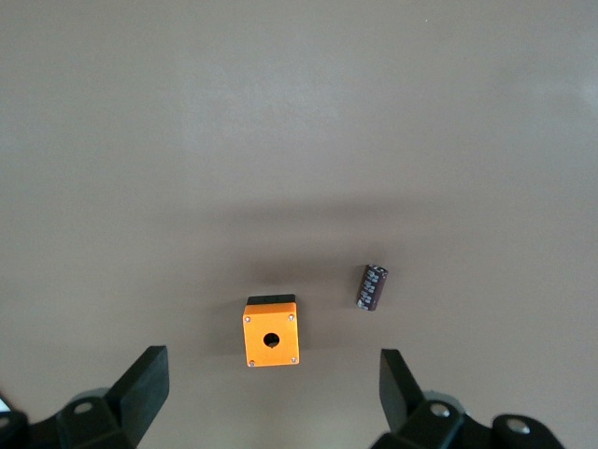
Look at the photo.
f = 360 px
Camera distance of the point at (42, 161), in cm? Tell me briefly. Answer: Roughly 48.9 cm from the viewpoint.
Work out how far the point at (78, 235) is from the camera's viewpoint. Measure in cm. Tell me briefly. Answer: About 51.3 cm.
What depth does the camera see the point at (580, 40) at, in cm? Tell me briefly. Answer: Roughly 48.4 cm.
